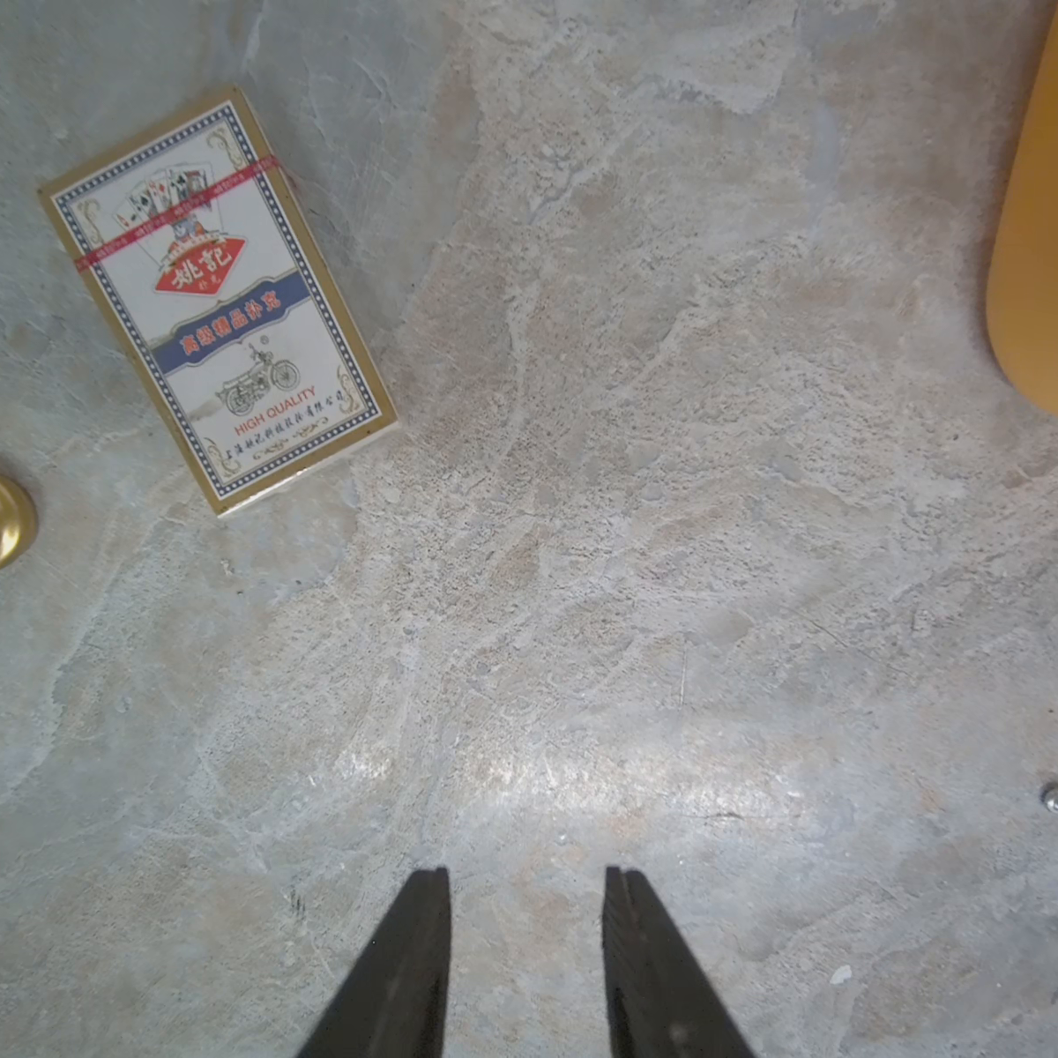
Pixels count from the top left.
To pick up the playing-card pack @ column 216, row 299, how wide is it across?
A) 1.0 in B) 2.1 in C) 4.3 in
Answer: B
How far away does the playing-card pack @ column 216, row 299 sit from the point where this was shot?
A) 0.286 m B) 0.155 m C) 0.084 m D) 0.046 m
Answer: B
